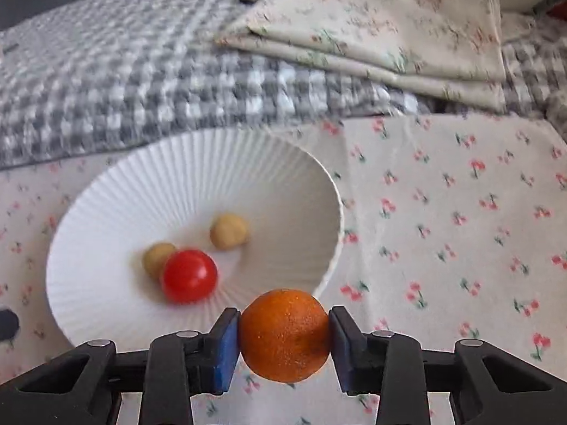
- Can I get the width of the red tomato at (189, 276) (millimetres)? A rough figure will do. Write numbers in words.
- thirty-eight millimetres
- what depth is the cherry-print cloth at (476, 227) at
Report lengths in millimetres. A rough figure will do. Write numbers in words.
- two hundred eighty-three millimetres
- Need depth of the plate from the camera. Report lengths in millimetres. A rough figure will do. Write numbers in words.
- three hundred twenty-eight millimetres
